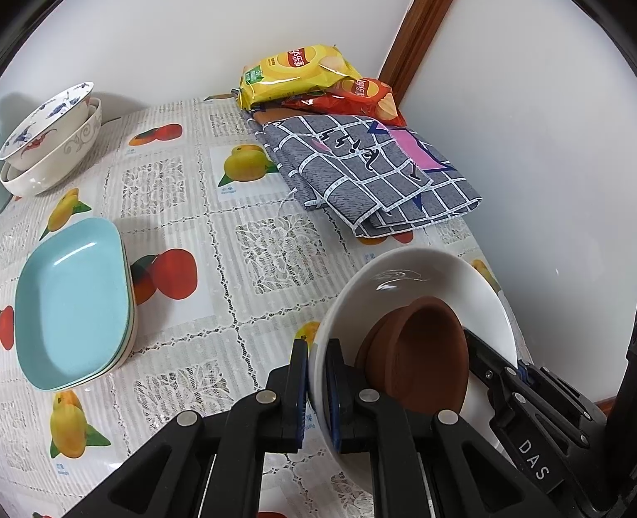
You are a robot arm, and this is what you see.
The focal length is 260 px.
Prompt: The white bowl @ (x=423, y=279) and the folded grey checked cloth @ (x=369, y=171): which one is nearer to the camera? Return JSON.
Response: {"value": "white bowl"}

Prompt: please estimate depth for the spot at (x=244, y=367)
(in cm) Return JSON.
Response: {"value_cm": 17.8}

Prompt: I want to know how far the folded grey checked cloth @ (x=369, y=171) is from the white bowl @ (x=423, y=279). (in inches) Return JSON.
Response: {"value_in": 8.0}

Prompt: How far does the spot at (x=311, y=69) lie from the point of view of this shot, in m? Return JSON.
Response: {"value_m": 0.302}

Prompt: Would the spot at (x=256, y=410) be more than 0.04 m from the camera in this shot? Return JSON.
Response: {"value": true}

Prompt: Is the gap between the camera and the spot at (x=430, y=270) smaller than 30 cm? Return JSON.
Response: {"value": true}

